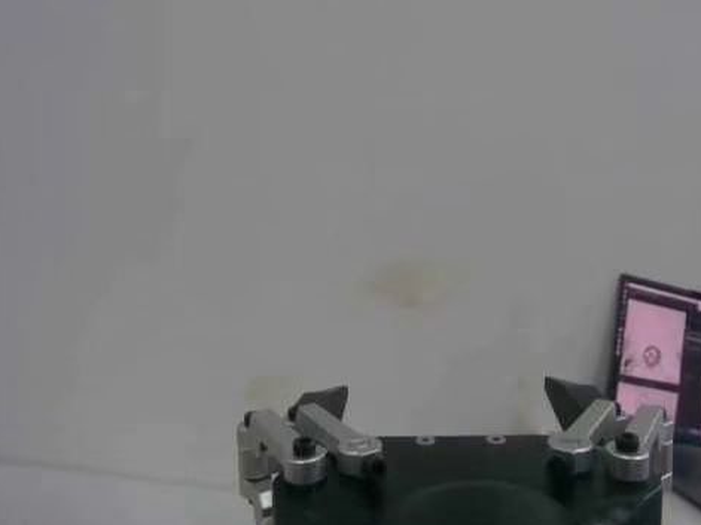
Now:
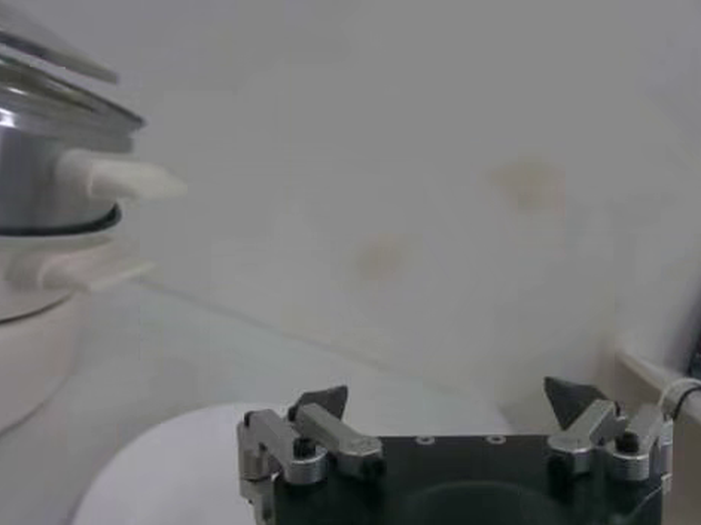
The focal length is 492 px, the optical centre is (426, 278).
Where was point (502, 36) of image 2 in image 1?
[353, 155]
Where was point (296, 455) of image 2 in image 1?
on the gripper
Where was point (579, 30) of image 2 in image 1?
[425, 136]
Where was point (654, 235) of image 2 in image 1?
[541, 308]
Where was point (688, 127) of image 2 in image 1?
[549, 203]
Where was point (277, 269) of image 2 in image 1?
[166, 417]
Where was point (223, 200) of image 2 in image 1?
[99, 358]
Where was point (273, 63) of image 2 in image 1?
[132, 217]
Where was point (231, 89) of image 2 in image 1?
[94, 250]
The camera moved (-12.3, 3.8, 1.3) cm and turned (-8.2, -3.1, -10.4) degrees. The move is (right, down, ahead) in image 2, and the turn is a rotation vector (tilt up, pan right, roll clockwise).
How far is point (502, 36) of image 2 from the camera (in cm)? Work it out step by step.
Same point in image 1: (353, 155)
Lens distortion: small
With the camera's turn undone = (353, 155) rotated by (8.2, 3.1, 10.4) degrees = (408, 69)
Parallax in x = 408 - 502 = -94 px
Pixels from centre = 408 - 426 = -18 px
Depth = (focal length * move right - pixels from centre * move ahead) / parallax = (492 * (-12.3) - (-18) * 1.3) / (-94) = (-6051.6 - (-23.4)) / (-94) = -6028.2 / (-94) = 64.1 cm
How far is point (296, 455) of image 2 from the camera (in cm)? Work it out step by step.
Same point in image 1: it moves with the camera, so can't triangulate
Depth by eye ~ 14.7 cm
